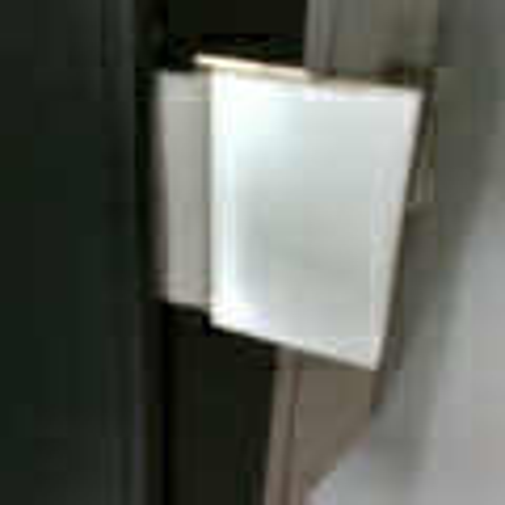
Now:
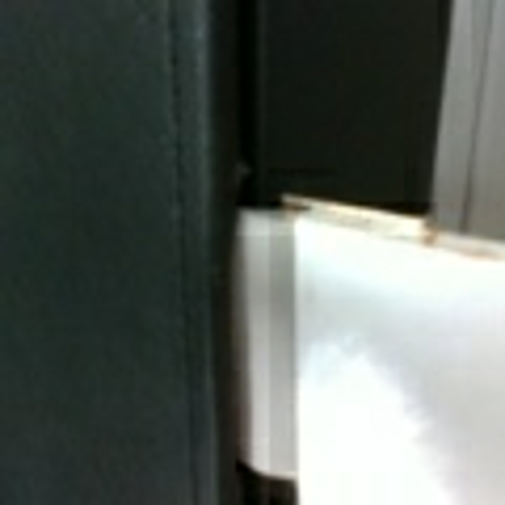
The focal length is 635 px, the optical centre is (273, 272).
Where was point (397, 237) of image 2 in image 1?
[292, 82]
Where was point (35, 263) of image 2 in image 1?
out of view
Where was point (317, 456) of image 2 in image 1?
[228, 273]
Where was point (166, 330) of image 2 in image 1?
[89, 184]
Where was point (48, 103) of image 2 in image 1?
out of view
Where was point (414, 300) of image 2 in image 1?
[305, 131]
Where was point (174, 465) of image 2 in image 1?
[98, 306]
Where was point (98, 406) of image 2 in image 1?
[14, 272]
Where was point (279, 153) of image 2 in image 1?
[187, 22]
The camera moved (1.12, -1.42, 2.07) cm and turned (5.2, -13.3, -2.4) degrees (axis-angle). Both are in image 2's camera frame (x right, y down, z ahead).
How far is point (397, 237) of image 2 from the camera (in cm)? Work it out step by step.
Match in image 1: (292, 82)
Lens distortion: small
Corrected for the turn = (292, 82) rotated by (-5.2, 13.3, 2.4) degrees = (448, 142)
Parallax in y = 142 - 237 = -95 px
Pixels from centre = 142 - 272 = -130 px
Depth = (focal length * move down - pixels from centre * move ahead) / parallax = (635 * (-1.42) - (-130) * 2.07) / (-95) = (-901.7 - (-269.1)) / (-95) = -632.6 / (-95) = 6.7 cm
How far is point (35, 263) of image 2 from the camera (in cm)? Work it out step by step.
Match in image 1: out of view, so can't triangulate
Estimated depth: about 12.8 cm
